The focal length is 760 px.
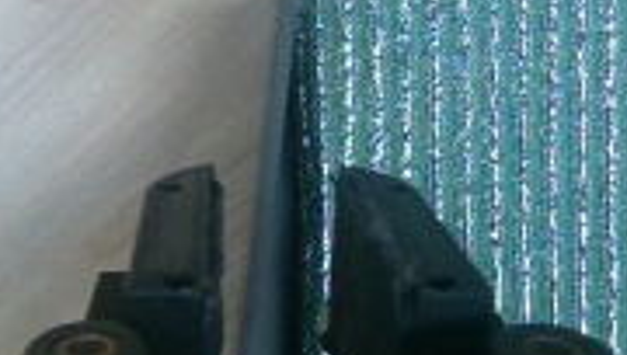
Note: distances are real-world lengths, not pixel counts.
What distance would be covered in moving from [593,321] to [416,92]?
5.4 cm

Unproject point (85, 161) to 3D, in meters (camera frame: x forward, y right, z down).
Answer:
(0.173, -0.054, -0.004)

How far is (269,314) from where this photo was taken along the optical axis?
0.510 ft

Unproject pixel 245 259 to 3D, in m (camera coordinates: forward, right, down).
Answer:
(0.176, -0.016, 0.019)

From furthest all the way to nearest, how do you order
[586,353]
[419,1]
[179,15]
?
[179,15], [419,1], [586,353]

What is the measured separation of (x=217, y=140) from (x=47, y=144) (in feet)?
0.133

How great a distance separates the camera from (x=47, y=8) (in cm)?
17.3

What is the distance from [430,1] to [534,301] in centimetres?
5.9

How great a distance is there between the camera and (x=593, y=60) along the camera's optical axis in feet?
0.488

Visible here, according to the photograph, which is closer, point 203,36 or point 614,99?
point 614,99

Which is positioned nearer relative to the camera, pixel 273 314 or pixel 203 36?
pixel 273 314

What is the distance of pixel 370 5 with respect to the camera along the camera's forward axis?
0.146m

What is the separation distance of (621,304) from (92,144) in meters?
0.116

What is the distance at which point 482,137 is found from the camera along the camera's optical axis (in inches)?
5.82

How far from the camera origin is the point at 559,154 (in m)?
0.148

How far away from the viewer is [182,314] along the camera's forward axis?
0.249 ft

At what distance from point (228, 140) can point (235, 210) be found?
0.65 inches

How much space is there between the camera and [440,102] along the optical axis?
0.147 meters

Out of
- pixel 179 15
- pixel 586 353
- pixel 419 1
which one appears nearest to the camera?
pixel 586 353

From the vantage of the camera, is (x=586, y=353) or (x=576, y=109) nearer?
(x=586, y=353)

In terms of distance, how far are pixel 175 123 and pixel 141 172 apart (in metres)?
0.014

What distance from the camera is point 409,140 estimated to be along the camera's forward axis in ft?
0.481

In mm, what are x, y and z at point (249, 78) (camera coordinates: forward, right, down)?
(178, -16, -23)
